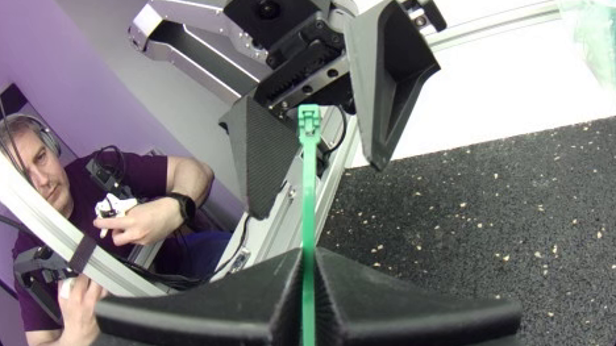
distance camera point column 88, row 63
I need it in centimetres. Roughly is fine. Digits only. 103
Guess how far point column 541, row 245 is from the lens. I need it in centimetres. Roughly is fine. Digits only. 21
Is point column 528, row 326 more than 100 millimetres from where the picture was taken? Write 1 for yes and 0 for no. 1
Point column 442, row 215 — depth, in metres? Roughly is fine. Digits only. 0.31
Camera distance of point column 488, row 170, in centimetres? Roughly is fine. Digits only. 30
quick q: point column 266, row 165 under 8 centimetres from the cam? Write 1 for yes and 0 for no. 0
